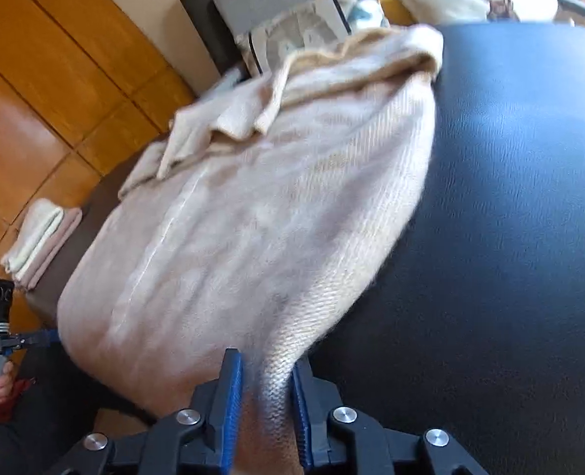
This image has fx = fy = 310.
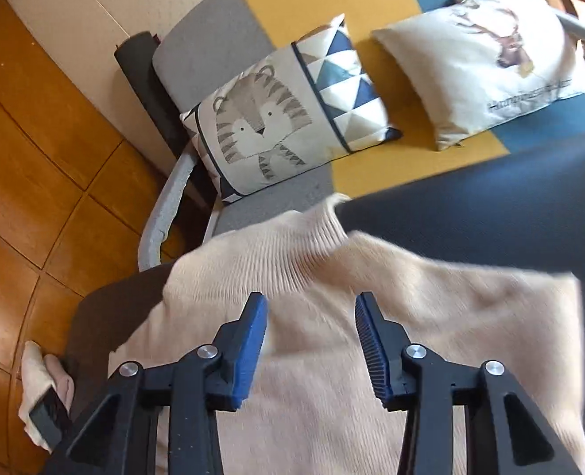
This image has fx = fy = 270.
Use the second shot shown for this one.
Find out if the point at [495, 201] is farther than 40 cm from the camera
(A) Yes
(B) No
B
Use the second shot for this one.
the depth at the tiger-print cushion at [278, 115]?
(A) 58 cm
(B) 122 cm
A
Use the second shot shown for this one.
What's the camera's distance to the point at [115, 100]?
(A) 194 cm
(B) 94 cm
B
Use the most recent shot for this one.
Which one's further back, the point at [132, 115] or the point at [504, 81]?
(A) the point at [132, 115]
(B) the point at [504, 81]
A
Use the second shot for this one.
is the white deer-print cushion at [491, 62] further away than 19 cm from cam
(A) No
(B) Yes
B
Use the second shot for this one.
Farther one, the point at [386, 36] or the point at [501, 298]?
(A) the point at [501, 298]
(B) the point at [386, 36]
B
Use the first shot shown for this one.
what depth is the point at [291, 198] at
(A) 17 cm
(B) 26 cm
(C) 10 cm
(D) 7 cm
A
